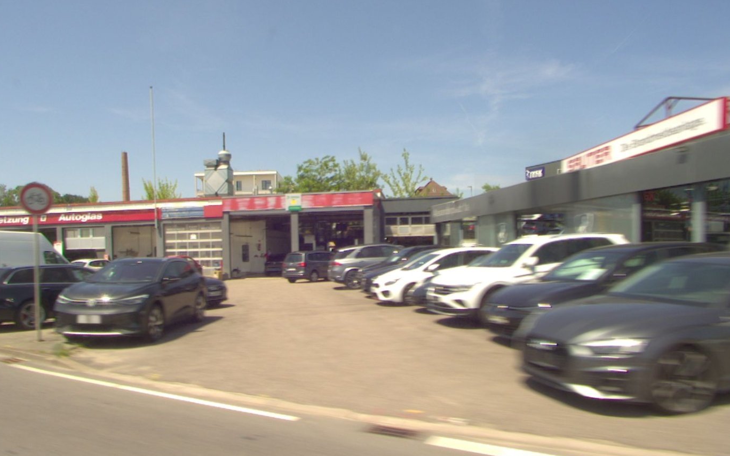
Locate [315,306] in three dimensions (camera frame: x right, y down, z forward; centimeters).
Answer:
(-153, 229, 1573)

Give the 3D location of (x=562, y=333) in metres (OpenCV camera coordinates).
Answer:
(2.05, 1.07, 5.61)

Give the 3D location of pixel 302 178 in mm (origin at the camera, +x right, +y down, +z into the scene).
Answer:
(-6494, -4876, 53788)

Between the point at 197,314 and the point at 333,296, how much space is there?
7.49m

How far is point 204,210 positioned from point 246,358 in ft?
87.5

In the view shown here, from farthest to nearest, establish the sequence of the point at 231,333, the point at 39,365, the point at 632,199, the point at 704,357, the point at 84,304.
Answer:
the point at 632,199
the point at 231,333
the point at 84,304
the point at 39,365
the point at 704,357

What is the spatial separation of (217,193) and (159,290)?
124 feet

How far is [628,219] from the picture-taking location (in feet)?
42.4

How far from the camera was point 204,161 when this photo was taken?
46.7 metres

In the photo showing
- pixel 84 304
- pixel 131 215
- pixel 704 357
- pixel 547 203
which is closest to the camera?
pixel 704 357

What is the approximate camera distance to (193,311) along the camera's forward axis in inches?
480

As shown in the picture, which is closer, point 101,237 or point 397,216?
point 397,216

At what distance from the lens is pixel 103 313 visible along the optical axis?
919 centimetres

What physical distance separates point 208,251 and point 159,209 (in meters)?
4.25

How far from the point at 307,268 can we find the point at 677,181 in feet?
63.7

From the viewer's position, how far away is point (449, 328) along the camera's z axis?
10506mm

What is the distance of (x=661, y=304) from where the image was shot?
5.80 m

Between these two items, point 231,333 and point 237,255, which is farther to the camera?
point 237,255

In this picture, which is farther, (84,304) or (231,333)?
(231,333)

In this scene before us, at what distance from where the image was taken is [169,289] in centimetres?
1065

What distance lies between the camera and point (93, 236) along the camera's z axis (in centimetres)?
3448

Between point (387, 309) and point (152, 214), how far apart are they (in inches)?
965

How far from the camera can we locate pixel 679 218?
2455 cm
